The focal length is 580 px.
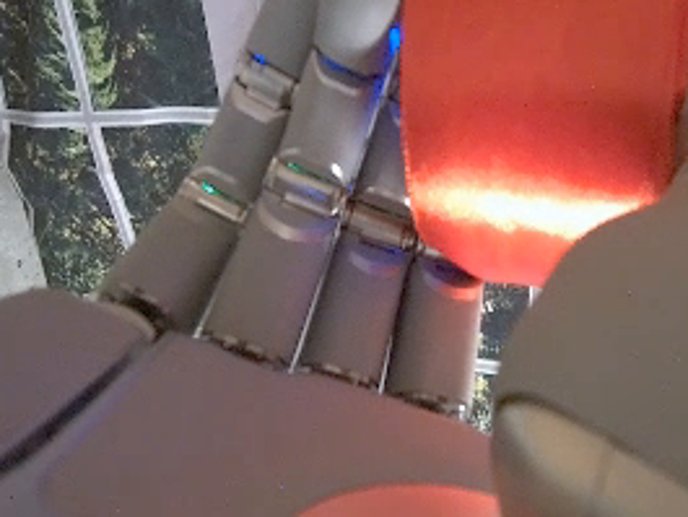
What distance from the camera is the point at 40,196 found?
605 millimetres

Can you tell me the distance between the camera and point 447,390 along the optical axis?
112mm

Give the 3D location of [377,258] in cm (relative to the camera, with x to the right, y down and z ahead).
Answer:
(0.8, 0.0, 11.7)

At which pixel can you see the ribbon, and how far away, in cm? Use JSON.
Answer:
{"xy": [564, 9], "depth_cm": 8.0}

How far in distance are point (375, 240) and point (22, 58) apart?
555mm

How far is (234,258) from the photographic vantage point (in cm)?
10.7

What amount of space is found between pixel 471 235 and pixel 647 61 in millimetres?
39

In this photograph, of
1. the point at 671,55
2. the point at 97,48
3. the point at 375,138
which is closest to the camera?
the point at 671,55

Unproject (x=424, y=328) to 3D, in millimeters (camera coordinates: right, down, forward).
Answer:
(17, 13, 115)

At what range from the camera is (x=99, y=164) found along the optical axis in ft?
1.865

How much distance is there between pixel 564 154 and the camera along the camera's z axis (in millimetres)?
85

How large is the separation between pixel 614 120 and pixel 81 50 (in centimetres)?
54.0

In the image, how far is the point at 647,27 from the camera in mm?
75

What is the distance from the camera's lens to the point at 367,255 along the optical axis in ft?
0.382

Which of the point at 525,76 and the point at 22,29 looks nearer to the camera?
the point at 525,76

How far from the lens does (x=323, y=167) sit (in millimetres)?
111

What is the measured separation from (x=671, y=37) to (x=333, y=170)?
2.41 inches

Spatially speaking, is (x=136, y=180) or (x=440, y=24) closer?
(x=440, y=24)
